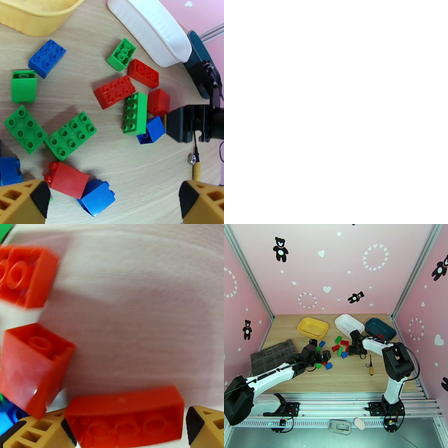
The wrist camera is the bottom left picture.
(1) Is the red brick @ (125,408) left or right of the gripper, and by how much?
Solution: left 0.5cm
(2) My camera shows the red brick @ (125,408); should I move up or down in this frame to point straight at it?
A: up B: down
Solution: A
